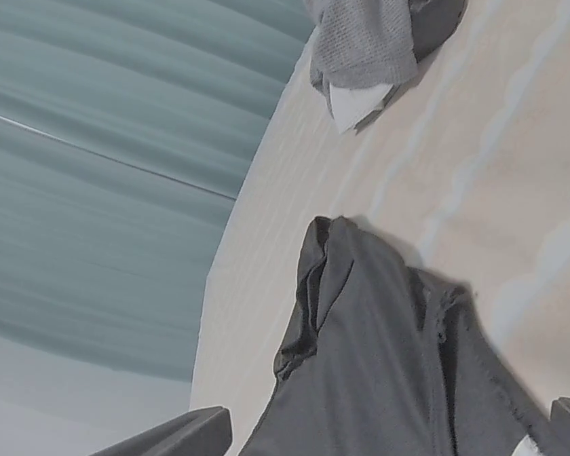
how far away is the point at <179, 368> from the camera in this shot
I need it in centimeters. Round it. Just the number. 262
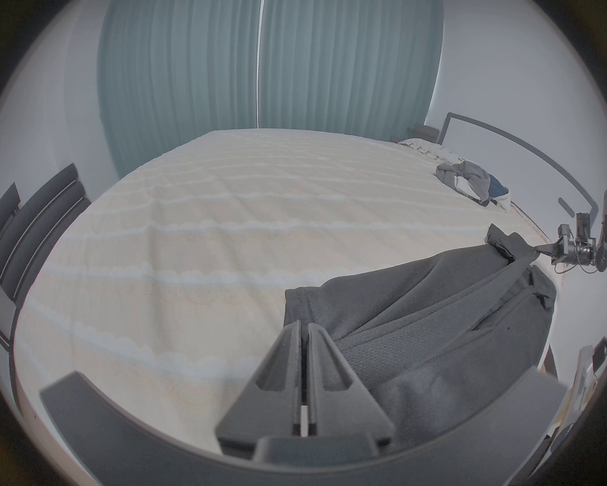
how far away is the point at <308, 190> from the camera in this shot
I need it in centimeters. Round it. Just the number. 28
